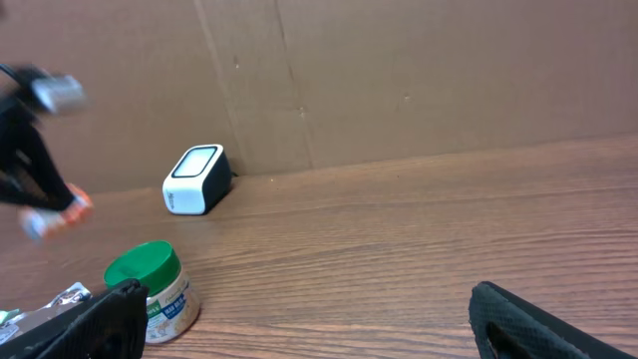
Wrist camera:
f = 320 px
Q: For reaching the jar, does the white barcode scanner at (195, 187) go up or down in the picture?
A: Down.
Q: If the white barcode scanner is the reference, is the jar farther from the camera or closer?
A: Closer.
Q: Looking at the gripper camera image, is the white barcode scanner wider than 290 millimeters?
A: No.
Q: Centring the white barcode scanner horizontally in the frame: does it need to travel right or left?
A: Right.
